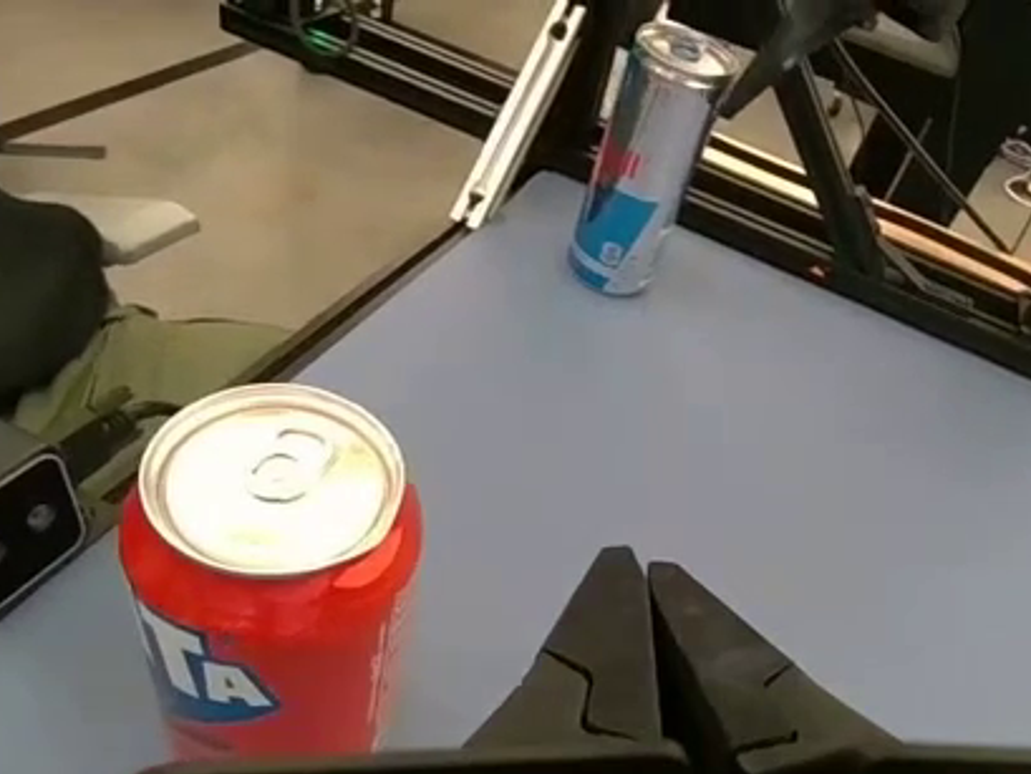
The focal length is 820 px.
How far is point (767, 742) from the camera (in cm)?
6.2
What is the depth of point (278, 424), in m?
0.184
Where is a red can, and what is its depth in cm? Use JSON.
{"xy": [273, 513], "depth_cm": 17.0}
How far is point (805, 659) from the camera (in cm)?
32.2
